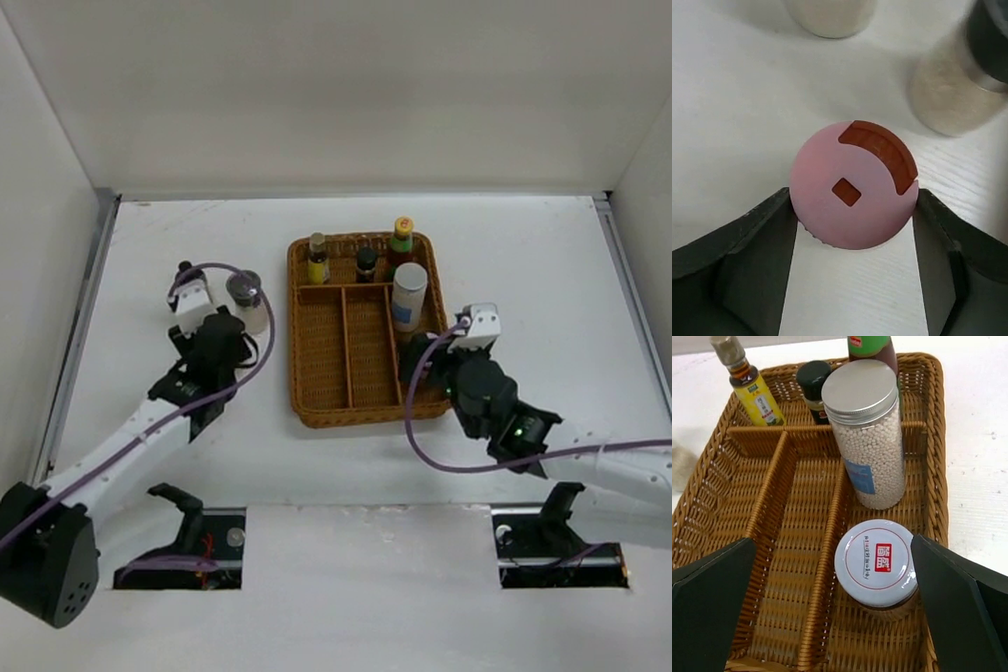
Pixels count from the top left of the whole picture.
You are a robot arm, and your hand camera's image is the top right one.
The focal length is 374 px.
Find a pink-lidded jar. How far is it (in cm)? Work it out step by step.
Location: (853, 181)
Edge pixels: (854, 120), (854, 249)
Apparent span = 249 - 120 = 129 px
True span ≈ 4.6 cm
Depth = focal length × true span / apparent span = 374 × 4.6 / 129 = 13.3 cm
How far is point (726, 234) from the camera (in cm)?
9.6
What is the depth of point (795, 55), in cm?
26.5
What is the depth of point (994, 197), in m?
0.267
